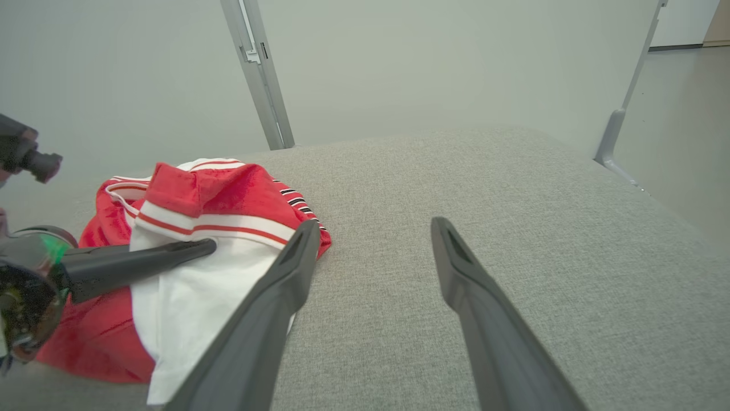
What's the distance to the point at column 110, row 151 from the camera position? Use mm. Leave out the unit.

766

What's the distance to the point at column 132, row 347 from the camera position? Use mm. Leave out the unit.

169

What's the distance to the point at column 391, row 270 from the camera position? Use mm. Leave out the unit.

229

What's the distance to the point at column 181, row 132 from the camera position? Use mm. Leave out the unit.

752

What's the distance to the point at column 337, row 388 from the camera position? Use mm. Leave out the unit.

169

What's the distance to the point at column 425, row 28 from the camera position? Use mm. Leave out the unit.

656

